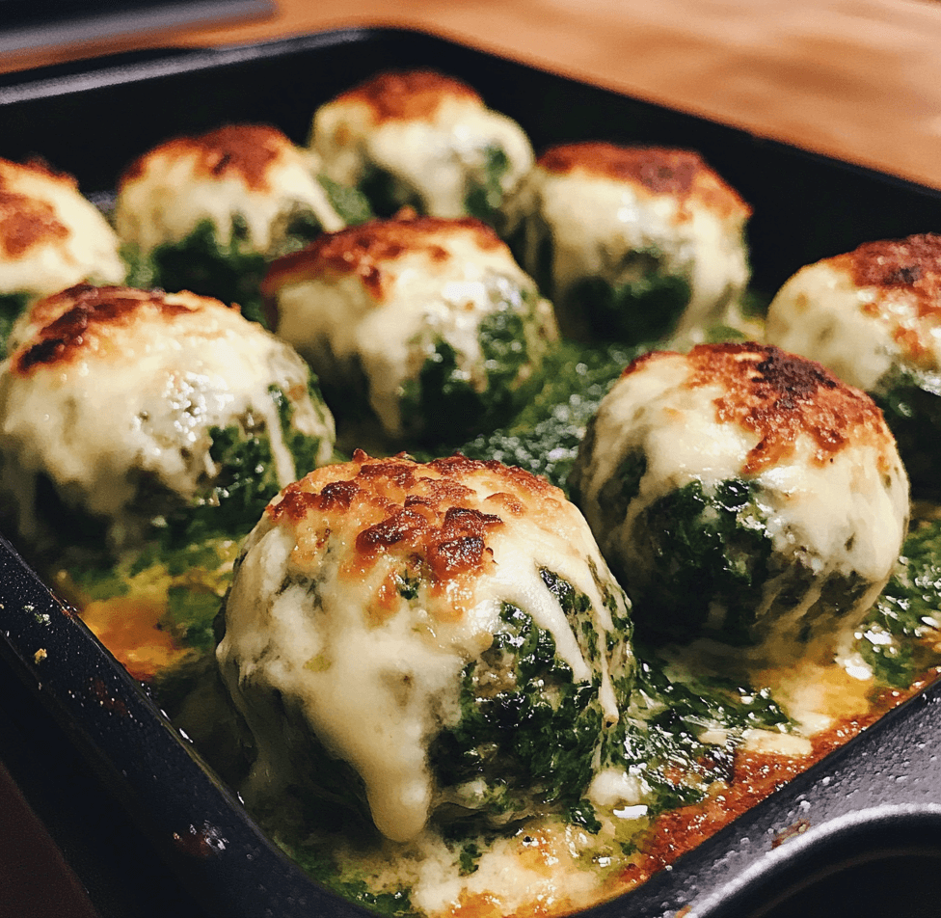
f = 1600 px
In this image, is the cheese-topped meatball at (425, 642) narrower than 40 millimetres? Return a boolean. false
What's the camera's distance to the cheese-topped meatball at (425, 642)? ~195 millimetres
